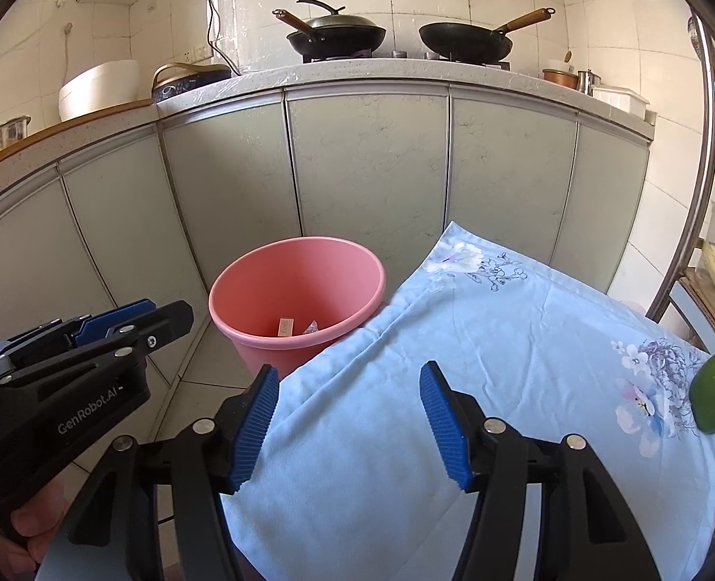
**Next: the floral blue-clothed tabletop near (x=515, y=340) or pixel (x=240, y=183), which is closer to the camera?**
The floral blue-clothed tabletop near (x=515, y=340).

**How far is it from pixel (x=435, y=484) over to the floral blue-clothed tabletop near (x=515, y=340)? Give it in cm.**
17.5 centimetres.

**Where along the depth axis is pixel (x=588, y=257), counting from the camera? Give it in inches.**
32.2 inches.

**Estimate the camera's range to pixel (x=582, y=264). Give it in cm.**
83.6 centimetres.

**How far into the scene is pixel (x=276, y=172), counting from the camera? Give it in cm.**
70.7 centimetres.

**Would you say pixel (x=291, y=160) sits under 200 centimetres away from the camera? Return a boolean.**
True

